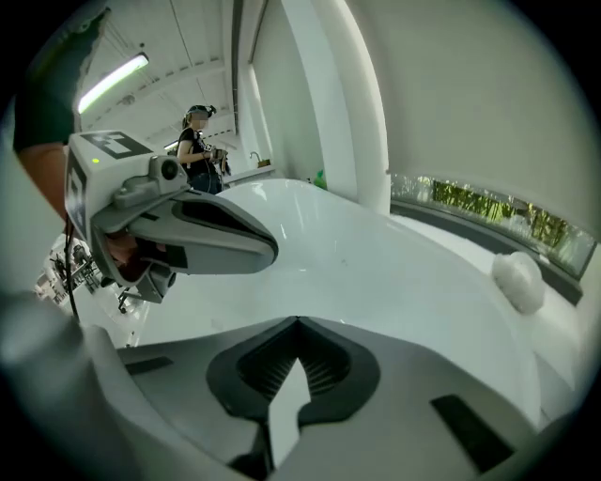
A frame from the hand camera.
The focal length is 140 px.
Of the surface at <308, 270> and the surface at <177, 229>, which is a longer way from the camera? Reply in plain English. The surface at <308, 270>.
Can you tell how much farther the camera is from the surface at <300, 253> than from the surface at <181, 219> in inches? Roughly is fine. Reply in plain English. Estimated 27 inches.
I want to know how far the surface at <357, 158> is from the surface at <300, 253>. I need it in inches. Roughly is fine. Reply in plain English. Estimated: 21 inches.
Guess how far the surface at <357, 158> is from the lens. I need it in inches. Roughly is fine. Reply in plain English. 16 inches from the camera.
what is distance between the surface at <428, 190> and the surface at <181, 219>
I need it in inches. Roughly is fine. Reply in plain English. I'd say 29 inches.
